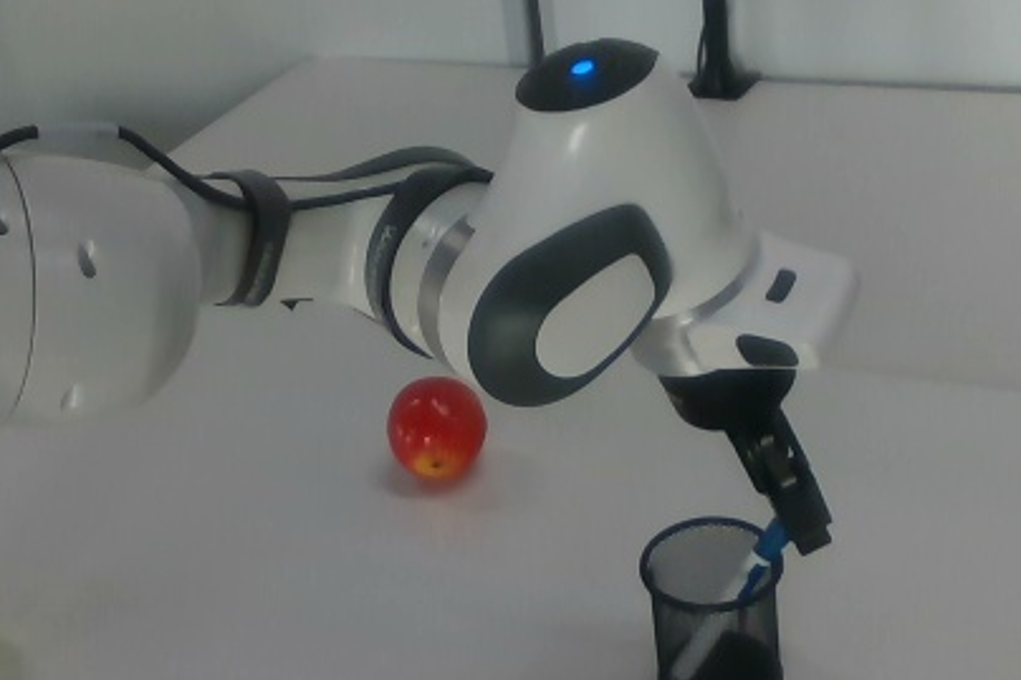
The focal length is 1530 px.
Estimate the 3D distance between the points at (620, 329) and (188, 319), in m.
0.22
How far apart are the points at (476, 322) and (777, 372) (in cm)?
20.9
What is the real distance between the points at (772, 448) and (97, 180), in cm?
42.2
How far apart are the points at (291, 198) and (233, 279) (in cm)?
5.0
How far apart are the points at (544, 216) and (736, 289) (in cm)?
12.7
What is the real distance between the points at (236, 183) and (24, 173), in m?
0.17
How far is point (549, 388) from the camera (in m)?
0.73
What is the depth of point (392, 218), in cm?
77.1
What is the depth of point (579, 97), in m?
0.71
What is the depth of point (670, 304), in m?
0.78
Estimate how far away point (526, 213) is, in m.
0.71
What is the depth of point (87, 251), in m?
0.57
